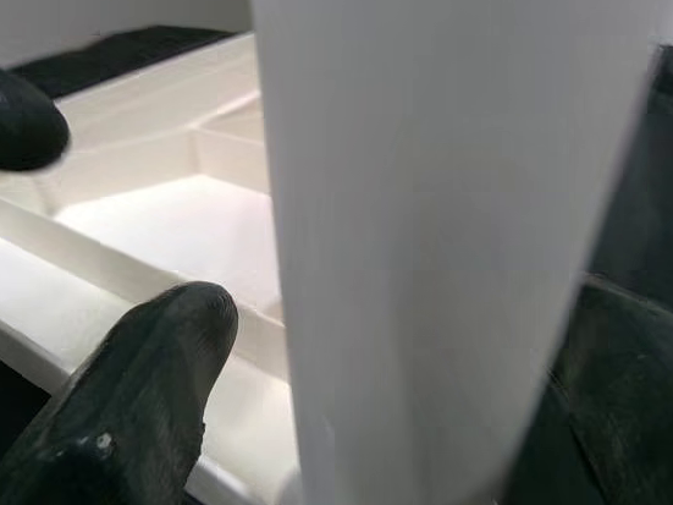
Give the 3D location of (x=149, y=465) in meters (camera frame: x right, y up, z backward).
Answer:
(-0.024, -0.027, -0.063)

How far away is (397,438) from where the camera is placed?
0.066 m

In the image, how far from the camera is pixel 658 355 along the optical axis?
0.067 m

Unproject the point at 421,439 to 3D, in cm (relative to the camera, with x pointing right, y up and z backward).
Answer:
(1.1, -2.5, -6.6)

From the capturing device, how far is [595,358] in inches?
2.92

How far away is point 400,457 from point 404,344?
19 mm

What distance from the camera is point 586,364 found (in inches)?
2.97

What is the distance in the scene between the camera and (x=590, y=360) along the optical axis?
7.5 centimetres

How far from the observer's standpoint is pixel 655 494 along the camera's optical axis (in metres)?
0.063

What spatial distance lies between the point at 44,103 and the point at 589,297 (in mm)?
108

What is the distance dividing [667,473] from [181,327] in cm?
6.9

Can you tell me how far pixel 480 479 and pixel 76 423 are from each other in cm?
6.5

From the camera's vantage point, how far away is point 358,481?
0.236ft

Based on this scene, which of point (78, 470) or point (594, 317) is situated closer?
point (78, 470)

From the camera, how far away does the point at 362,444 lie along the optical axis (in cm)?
6.9

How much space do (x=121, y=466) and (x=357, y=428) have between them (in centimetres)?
3.0

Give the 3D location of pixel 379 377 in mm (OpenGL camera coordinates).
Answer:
(5, -16, -62)

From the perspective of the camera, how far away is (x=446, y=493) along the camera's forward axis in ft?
0.231
